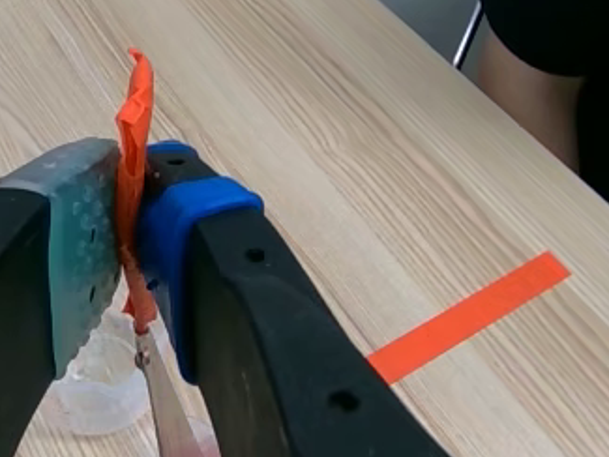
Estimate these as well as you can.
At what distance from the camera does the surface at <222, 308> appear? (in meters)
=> The range from the camera to the surface at <222, 308> is 0.090 meters.
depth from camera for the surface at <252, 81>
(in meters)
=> The distance from the camera to the surface at <252, 81> is 0.560 meters.
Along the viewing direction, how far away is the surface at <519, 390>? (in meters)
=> From where the picture was taken, the surface at <519, 390> is about 0.447 meters away.
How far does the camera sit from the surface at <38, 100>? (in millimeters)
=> The depth of the surface at <38, 100> is 523 millimeters.
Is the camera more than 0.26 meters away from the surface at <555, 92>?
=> Yes.
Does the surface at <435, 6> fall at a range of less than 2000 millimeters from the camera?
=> Yes.
